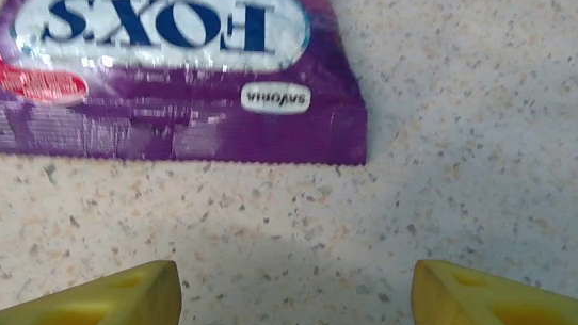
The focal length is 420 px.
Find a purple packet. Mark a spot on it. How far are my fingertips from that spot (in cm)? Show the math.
Where the fingertips would meet: at (295, 282), depth ≈ 9.3 cm
Purple packet: at (165, 27), depth ≈ 13.8 cm
Ahead = object depth - fingertip depth = 13.8 - 9.3 = 4.5 cm
Right of the fingertips ≈ -4.2 cm
Down from the fingertips ≈ -6.8 cm
Straight-line distance = √(ahead² + right² + down²) = √(4.5² + (-4.2)² + (-6.8)²) = 9.2 cm
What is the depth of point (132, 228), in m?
0.13
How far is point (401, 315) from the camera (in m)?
0.12
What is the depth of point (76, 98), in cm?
13.3
